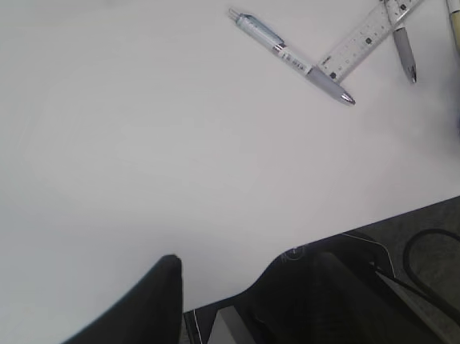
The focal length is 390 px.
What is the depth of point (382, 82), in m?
0.400
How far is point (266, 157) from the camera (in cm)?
37.3
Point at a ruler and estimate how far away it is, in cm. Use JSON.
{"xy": [337, 64], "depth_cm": 39.0}
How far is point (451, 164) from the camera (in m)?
0.409
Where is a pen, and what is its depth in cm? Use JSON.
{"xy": [248, 23], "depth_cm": 36.9}
